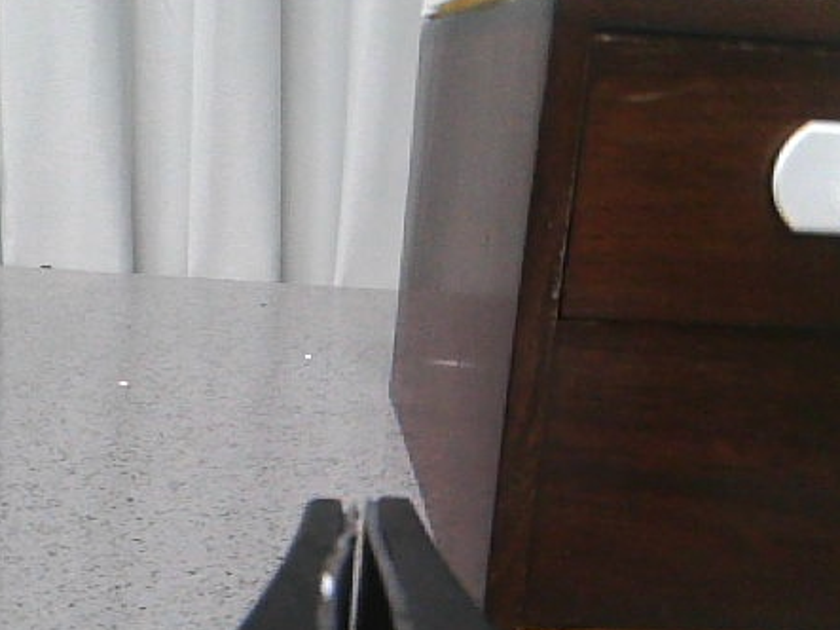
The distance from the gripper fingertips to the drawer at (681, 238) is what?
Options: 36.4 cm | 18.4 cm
18.4 cm

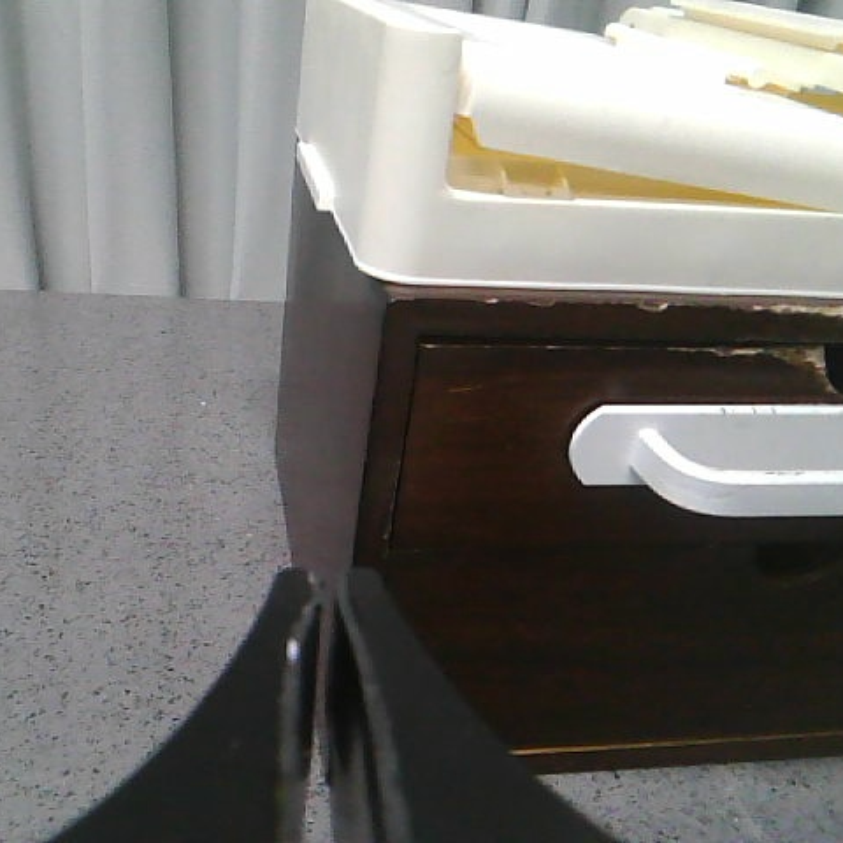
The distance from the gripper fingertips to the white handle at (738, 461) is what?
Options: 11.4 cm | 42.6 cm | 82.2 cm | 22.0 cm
22.0 cm

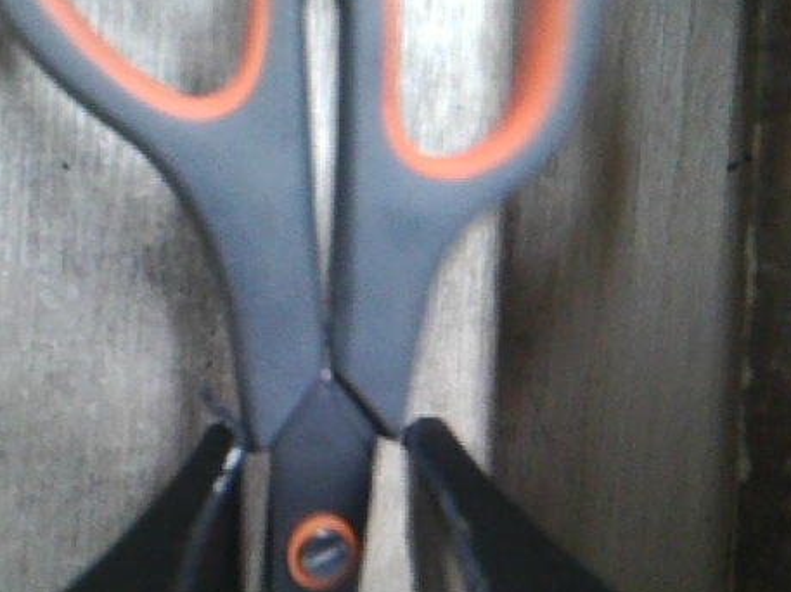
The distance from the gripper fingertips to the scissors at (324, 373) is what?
1.7 cm

